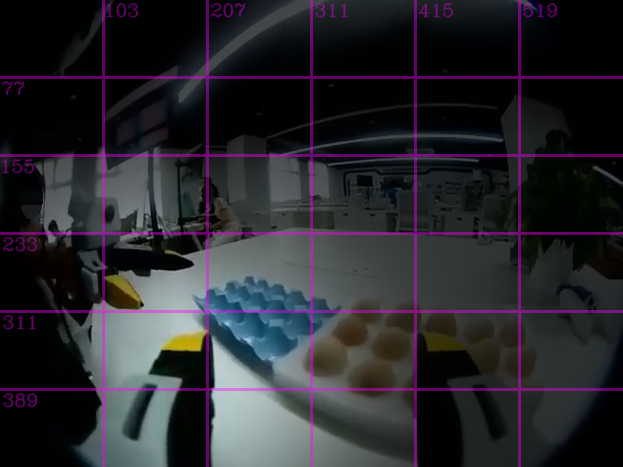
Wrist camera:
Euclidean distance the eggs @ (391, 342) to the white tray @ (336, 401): 8.0 centimetres
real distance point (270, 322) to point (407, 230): 238.6 centimetres
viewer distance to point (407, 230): 229.6 centimetres
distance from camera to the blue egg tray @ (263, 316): 26.7 centimetres
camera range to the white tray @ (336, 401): 12.8 centimetres
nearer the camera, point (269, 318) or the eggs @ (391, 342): The eggs @ (391, 342)
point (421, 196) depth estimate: 214.1 centimetres
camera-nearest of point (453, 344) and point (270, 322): Point (453, 344)
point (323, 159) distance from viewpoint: 583.1 centimetres
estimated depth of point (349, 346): 19.2 centimetres
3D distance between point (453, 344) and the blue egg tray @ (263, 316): 24.5 centimetres
